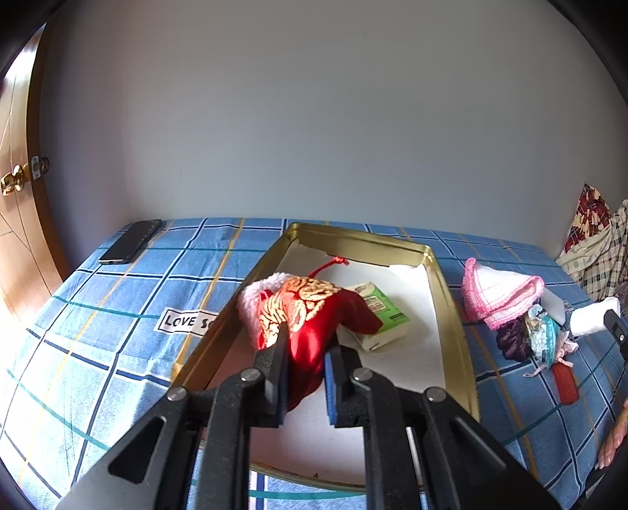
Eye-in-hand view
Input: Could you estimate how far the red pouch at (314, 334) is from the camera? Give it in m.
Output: Roughly 0.097 m.
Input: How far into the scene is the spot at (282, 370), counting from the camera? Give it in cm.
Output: The spot at (282, 370) sits about 8.1 cm away.
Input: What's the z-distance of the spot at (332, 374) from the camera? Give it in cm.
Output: Looks like 7.7 cm.
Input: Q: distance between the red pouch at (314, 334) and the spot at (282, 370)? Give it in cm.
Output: Looks like 2.2 cm.
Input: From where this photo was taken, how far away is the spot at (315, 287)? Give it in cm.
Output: About 12.3 cm from the camera.
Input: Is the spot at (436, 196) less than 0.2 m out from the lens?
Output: Nope.
